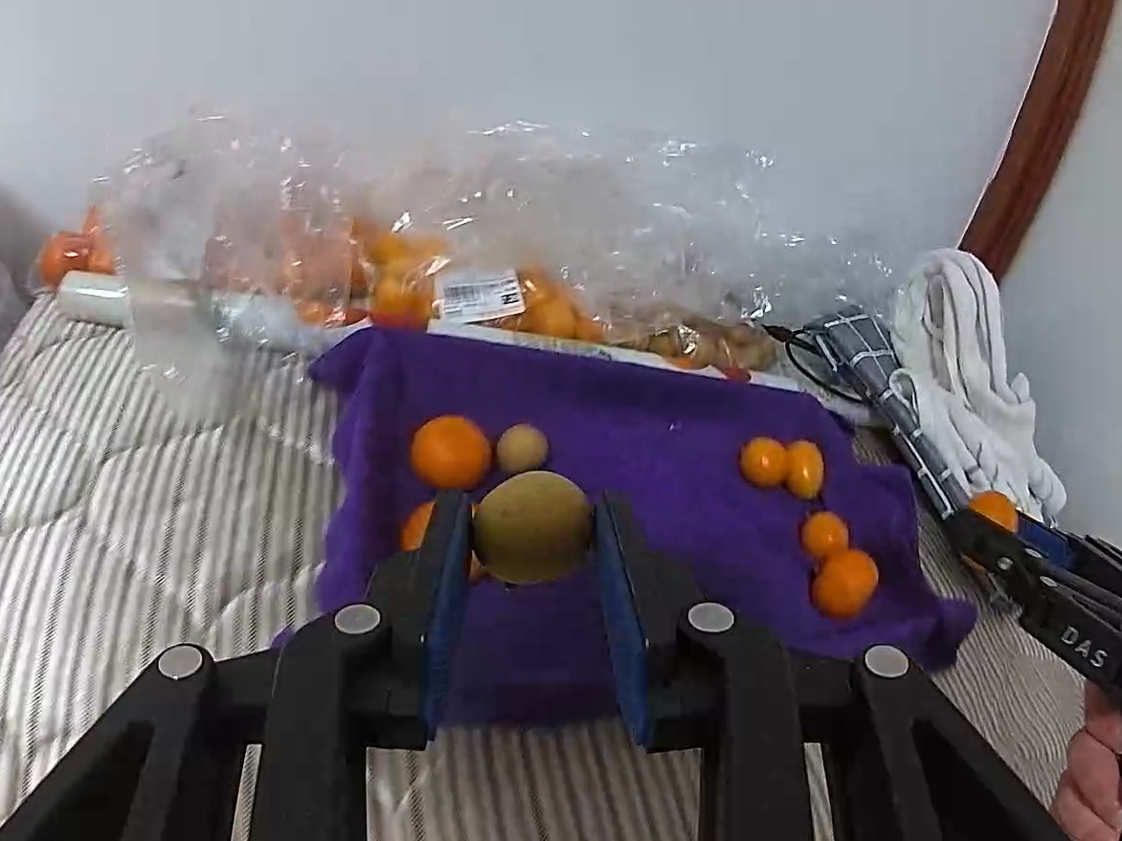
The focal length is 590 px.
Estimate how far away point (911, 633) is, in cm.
25.4
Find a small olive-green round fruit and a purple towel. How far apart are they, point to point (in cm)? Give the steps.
Small olive-green round fruit: at (531, 528), depth ≈ 11.3 cm
Purple towel: at (660, 437), depth ≈ 37.8 cm
Gap in the image plane ≈ 8.6 cm
Depth gap = 37.8 - 11.3 = 26.5 cm
Straight-line distance = √(gap in the image plane² + depth gap²) = √(8.6² + 26.5²) = 27.9 cm
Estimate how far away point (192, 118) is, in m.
0.368
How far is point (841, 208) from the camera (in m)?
0.546
